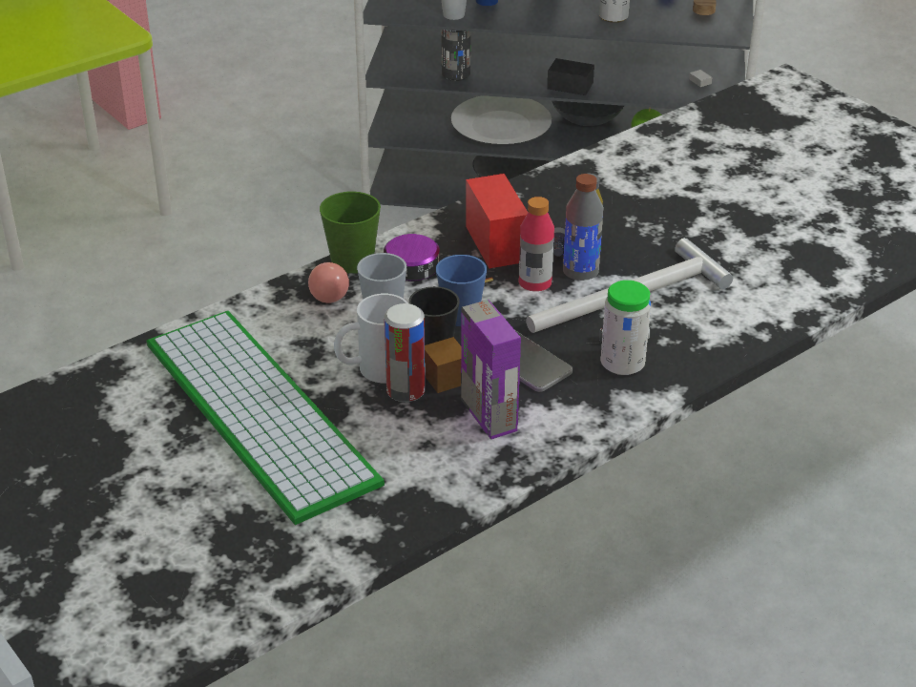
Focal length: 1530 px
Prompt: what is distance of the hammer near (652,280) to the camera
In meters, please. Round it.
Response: around 2.3 m

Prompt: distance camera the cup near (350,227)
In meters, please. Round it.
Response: around 2.3 m

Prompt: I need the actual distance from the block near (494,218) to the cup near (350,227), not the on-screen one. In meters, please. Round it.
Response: around 0.2 m

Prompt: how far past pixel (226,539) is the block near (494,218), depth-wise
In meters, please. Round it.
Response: around 0.4 m

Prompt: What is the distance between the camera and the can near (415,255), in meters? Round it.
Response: around 2.3 m

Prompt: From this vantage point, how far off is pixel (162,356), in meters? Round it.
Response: around 2.1 m

